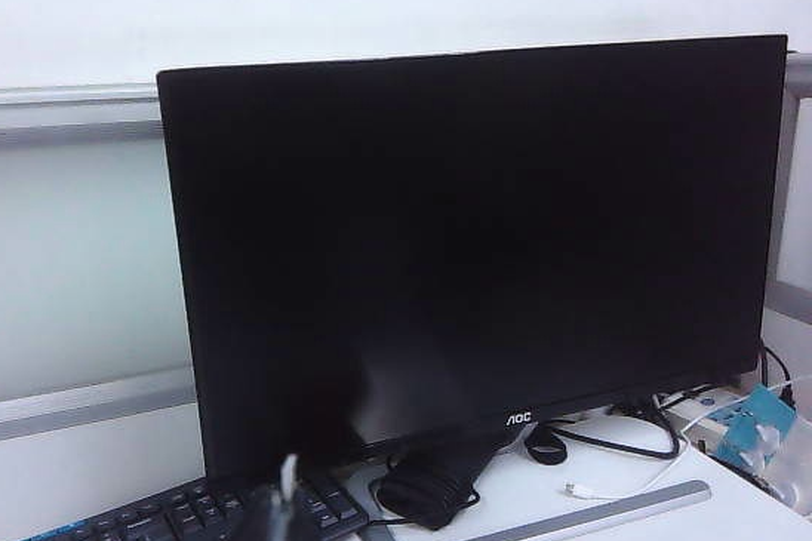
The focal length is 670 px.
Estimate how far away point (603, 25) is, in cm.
75.0
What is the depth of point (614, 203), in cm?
56.3
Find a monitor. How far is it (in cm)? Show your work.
Location: (437, 246)
Edges: (470, 53), (493, 429)
Apparent size = √((493 - 470)² + (429 - 53)²) = 377 px
True size ≈ 31.4 cm
Distance = focal length · true size / apparent size = 670 · 31.4 / 377 = 55.8 cm
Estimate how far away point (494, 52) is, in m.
0.504
